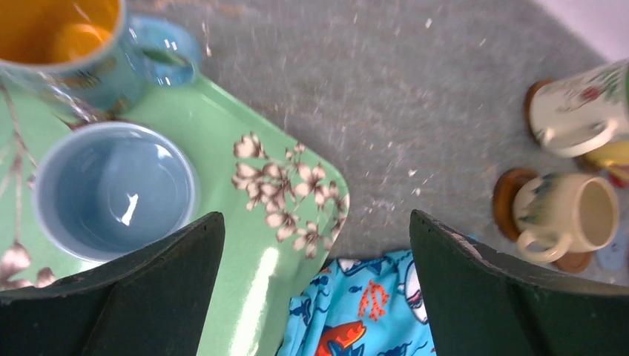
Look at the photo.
If this photo were printed on thin paper and viewed from the printed side, on which side would the beige cup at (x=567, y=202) be: left or right? Answer: right
Which vertical edge of the frame is the closest one to the beige cup, left or right? Answer: right
